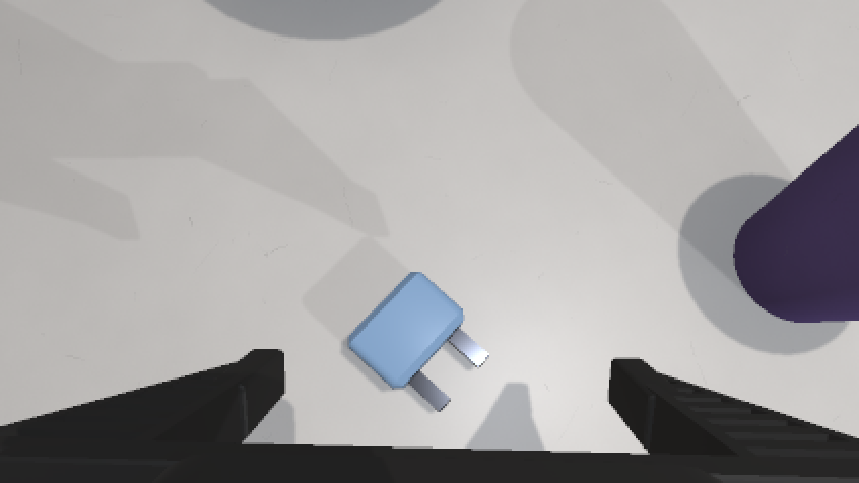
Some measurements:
- How big is the sideways gap from the hand to the plug, and which way?
- 13 mm left.
- What lateral offset do the fingertips have to make up to be aligned with the spot at pixel [441, 141]?
- 3 mm left.
- Give the depth of the plug relative to the camera.
- 173 mm.
